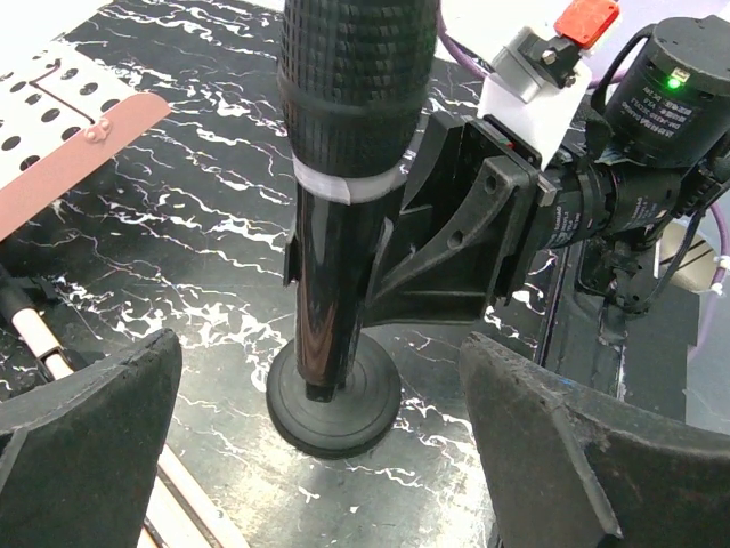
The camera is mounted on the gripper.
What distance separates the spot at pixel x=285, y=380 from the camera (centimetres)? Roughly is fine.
I'd estimate 39 centimetres.
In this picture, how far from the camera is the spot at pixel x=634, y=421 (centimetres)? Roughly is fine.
Approximately 8 centimetres.
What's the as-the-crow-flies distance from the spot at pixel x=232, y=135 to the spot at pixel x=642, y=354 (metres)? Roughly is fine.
0.48 metres
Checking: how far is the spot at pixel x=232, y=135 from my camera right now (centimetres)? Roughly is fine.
Approximately 57 centimetres.
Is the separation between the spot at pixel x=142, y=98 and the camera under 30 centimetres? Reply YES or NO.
NO
